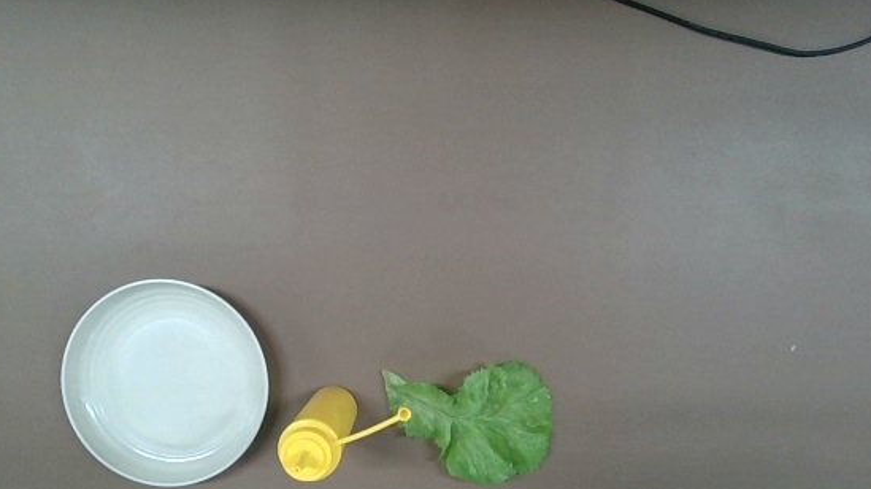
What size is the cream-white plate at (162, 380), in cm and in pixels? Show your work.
Physical span ≈ 19.7 cm
Opposite edges: (61, 382), (267, 382)
Span in pixels = 267 − 61 = 206 px
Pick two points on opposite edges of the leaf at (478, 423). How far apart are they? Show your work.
Physical span ≈ 13.9 cm
Opposite edges: (405, 429), (550, 419)
Span in pixels = √((550 − 405)² + (429 − 419)²) = 145 px
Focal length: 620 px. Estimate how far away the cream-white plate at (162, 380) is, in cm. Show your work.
Depth = focal length × physical span ÷ span in pixels = 620 × 19.7 ÷ 206 = 59.3 cm
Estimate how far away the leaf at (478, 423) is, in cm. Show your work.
Depth = focal length × physical span ÷ span in pixels = 620 × 13.9 ÷ 145 = 59.4 cm
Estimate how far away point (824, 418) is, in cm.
58.5
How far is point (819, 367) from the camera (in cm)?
58.2
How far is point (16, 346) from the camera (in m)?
0.603
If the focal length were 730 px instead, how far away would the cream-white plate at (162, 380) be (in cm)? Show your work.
Depth = focal length × physical span ÷ span in pixels = 730 × 19.7 ÷ 206 = 69.8 cm
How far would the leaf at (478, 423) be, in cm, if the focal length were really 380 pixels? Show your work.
Depth = focal length × physical span ÷ span in pixels = 380 × 13.9 ÷ 145 = 36.4 cm
